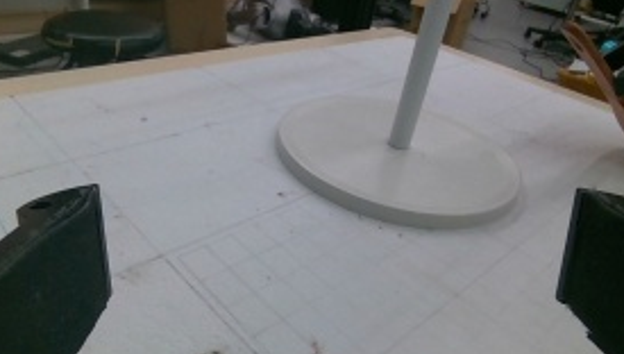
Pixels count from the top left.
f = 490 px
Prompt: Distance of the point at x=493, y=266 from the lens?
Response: approximately 0.330 m

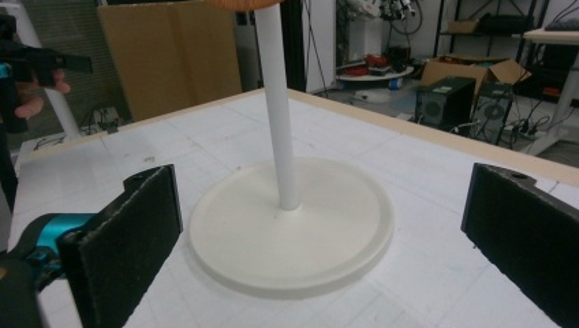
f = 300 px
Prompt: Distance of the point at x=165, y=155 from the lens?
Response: approximately 0.475 m

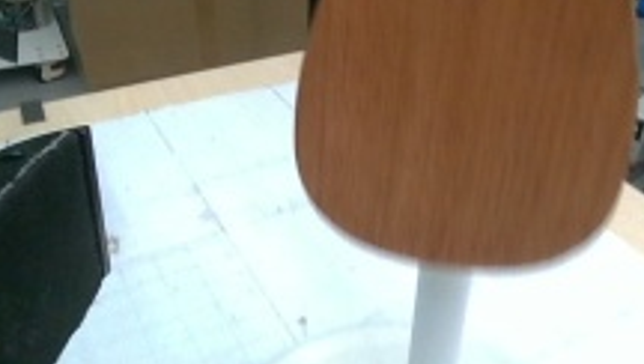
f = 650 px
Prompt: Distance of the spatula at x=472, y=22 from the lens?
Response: approximately 0.159 m

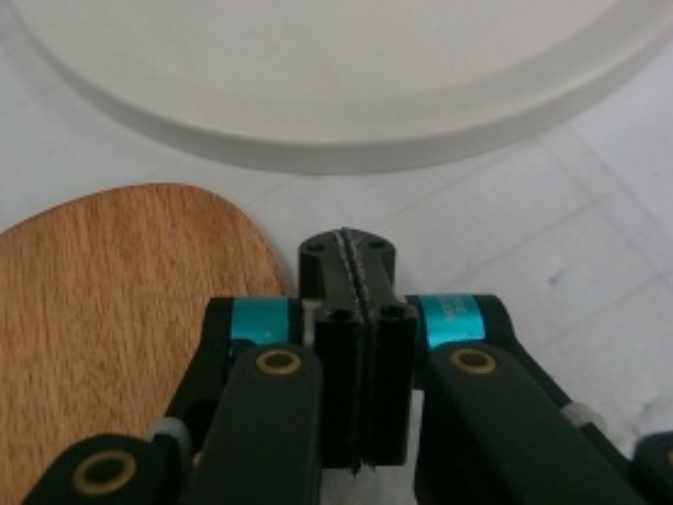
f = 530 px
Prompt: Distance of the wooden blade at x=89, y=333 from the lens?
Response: approximately 0.105 m

